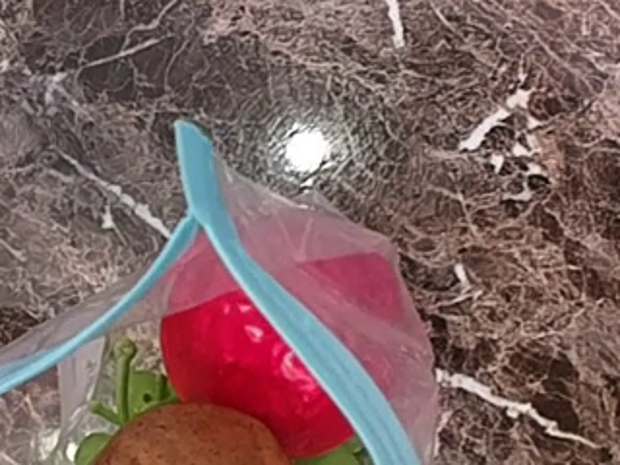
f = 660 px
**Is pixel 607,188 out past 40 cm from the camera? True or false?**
False.

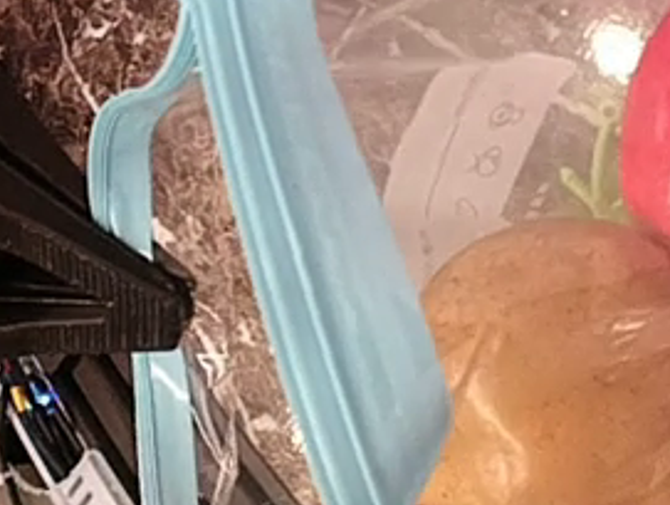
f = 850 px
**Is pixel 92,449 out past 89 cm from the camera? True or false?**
False.

